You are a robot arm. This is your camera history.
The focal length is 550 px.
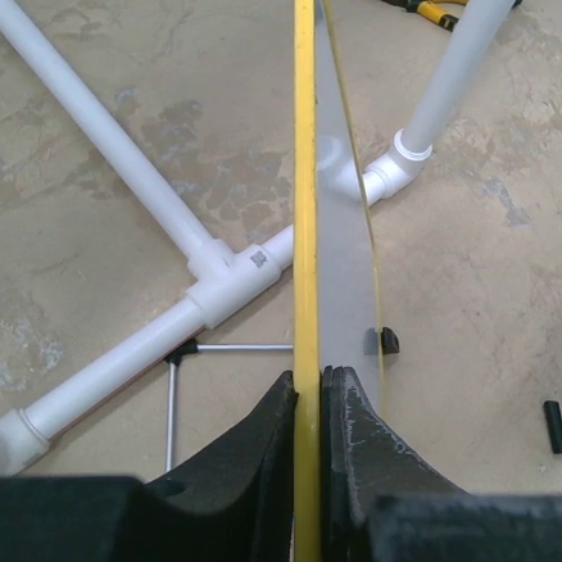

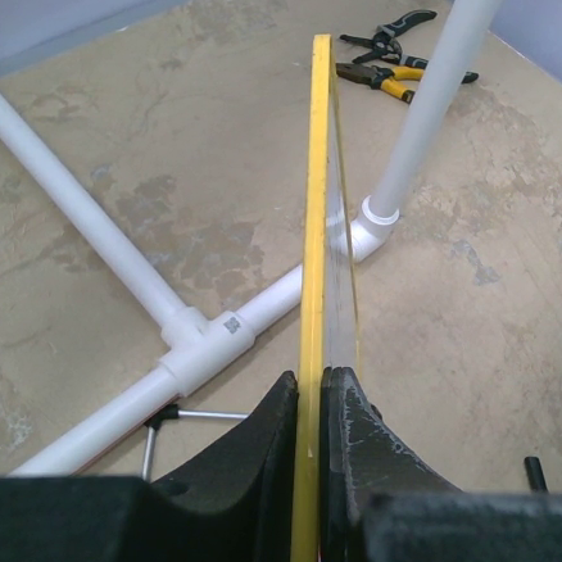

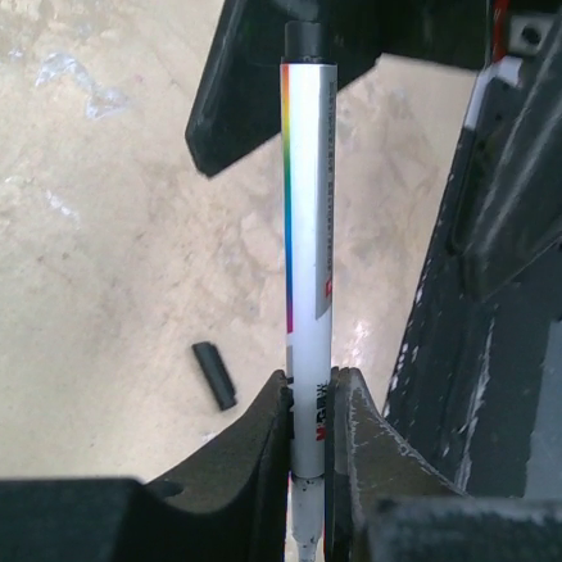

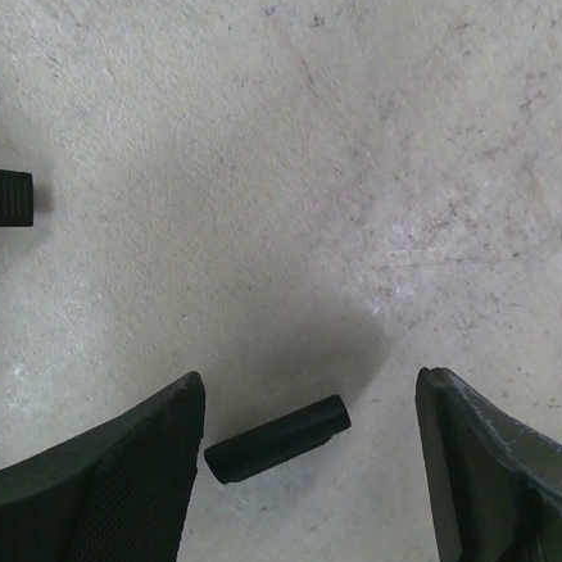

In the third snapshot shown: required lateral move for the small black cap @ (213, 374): left
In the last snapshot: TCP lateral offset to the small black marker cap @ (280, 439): left by 1.2 cm
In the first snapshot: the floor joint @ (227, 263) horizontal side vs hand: left
